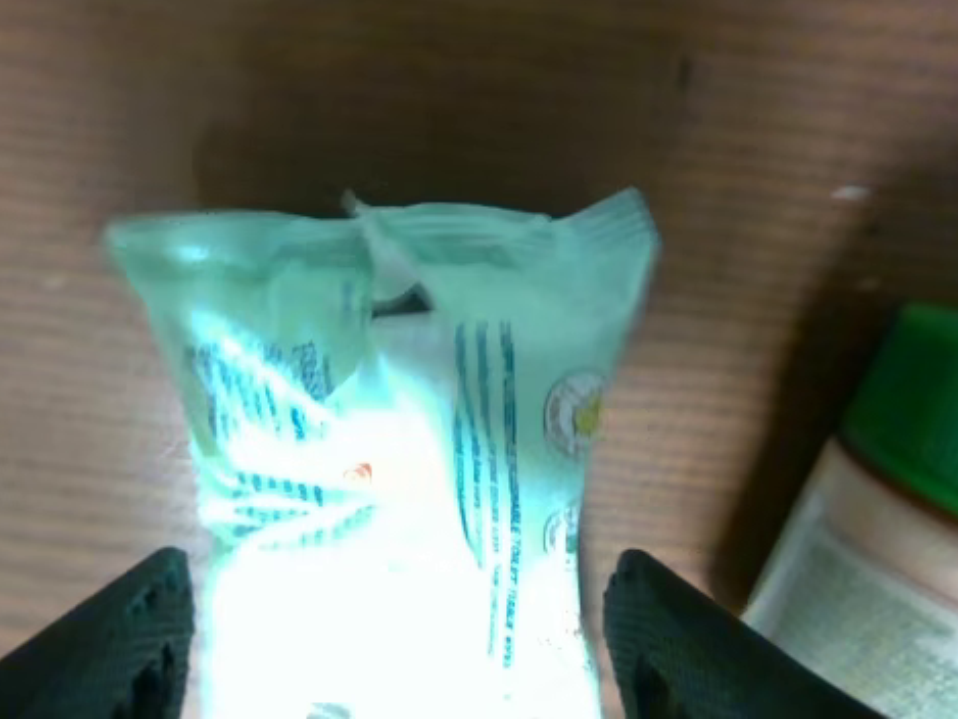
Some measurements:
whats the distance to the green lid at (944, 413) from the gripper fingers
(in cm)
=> approx 8.2 cm
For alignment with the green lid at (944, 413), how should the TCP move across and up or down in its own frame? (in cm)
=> 7.8 cm to the right, 2.4 cm up
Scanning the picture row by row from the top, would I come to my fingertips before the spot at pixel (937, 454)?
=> no
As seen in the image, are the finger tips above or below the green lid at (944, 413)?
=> below
